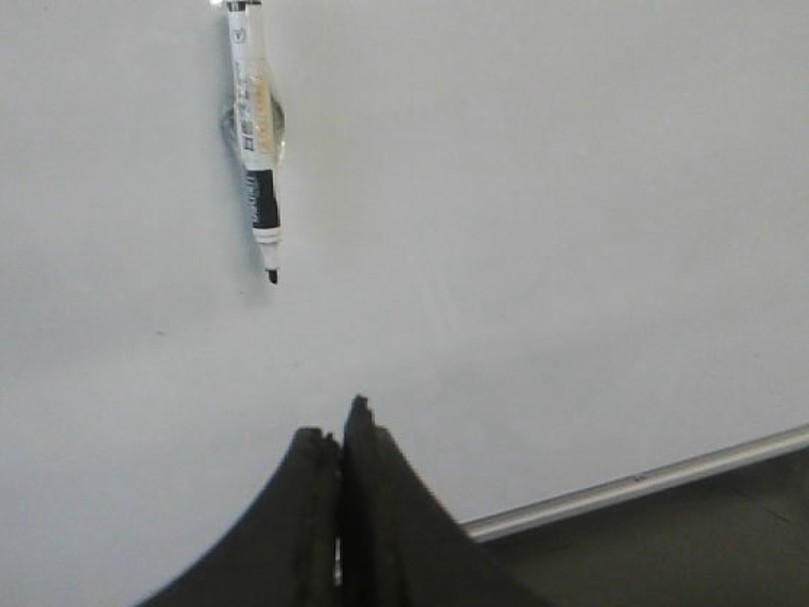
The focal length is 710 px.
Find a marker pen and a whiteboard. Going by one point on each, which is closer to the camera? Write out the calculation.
Marker pen: pixel (259, 145), depth: about 33.1 cm
Whiteboard: pixel (545, 202), depth: about 40.0 cm
Depths: 33.1 < 40.0
Answer: marker pen
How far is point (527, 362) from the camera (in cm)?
43.4
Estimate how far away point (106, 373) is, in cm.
37.7
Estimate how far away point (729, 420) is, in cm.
48.2
